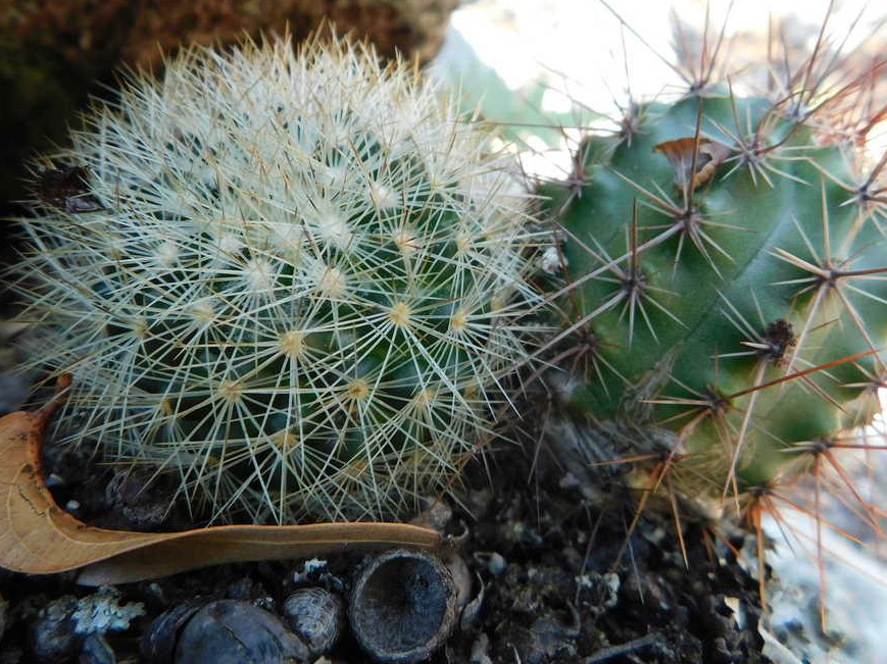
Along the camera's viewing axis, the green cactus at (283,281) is 81 millimeters out.
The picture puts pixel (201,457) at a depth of 84 millimeters.
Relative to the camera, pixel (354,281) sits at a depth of 82 millimeters.
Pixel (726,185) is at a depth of 86 millimeters.
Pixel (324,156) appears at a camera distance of 86 millimeters.
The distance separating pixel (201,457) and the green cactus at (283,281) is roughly 20 millimeters.
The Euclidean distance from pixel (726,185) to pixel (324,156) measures 42 millimeters.
